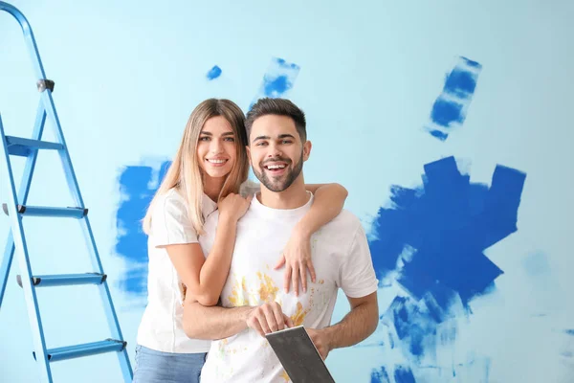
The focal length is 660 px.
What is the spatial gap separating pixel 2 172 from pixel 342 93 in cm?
203

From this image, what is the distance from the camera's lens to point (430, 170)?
3154 mm

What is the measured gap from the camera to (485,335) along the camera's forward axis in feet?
10.0

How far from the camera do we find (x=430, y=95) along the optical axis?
317cm

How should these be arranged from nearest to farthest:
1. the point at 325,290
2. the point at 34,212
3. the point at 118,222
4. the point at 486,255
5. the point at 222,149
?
the point at 325,290 < the point at 222,149 < the point at 34,212 < the point at 486,255 < the point at 118,222

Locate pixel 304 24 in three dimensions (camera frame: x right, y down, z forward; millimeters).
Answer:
(90, -850, 3350)

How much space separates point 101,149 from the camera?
3674 mm

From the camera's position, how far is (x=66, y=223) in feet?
12.2

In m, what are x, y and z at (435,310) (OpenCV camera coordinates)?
(0.70, 0.56, 3.11)

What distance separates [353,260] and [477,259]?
1642 millimetres

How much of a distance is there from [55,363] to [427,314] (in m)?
2.05

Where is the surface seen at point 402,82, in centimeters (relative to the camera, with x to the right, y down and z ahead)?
(56, -53, 320)

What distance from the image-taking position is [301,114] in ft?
5.58

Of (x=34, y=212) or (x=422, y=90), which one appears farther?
(x=422, y=90)

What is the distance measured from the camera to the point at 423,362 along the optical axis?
3.12m

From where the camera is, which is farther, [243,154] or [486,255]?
[486,255]

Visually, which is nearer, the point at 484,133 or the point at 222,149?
the point at 222,149

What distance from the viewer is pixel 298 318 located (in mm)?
1537

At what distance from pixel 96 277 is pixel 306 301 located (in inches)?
51.0

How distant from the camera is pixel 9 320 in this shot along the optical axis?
147 inches

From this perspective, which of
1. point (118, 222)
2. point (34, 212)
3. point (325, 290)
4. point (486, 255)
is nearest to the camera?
point (325, 290)

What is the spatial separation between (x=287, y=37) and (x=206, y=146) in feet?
5.08

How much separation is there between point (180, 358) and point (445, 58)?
1928 mm
